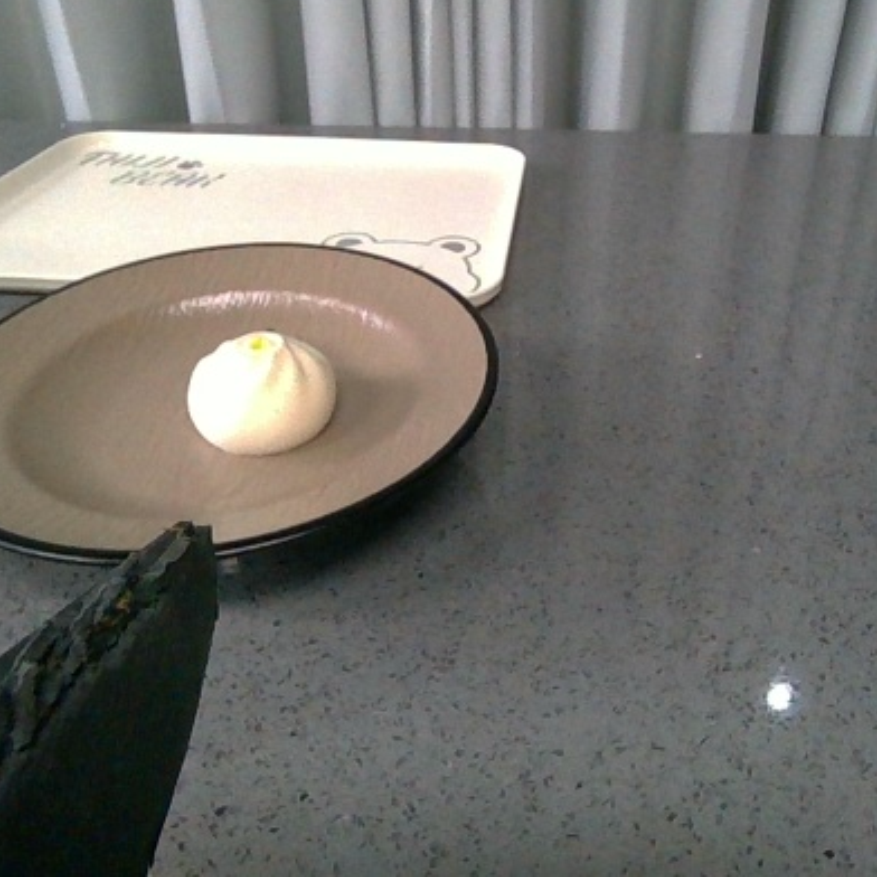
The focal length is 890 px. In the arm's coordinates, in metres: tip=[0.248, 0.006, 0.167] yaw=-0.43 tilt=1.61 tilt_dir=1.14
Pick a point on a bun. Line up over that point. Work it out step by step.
Bun: pixel (265, 390)
Where the gripper would land: below the picture
Gap right in the picture ≈ -0.094 m
Gap up in the picture ≈ 0.211 m
Picture right, in the arm's axes = (cos(yaw), sin(yaw)) = (cos(-0.43), sin(-0.43)) = (0.909, -0.417)
Picture up, in the arm's axes = (-sin(yaw), cos(yaw)) = (0.417, 0.909)
Move = gap right × picture right + gap up × picture up = -0.094 × (0.909, -0.417) + 0.211 × (0.417, 0.909) = (0.003, 0.231) m
Goal = tip + move = (0.248, 0.006) + (0.003, 0.231) = (0.251, 0.237) m
Length of the move = √(0.003² + 0.231²) = 0.231 m
Already lined up (within 0.02 m)? 0.231 ≥ 0.02, so no
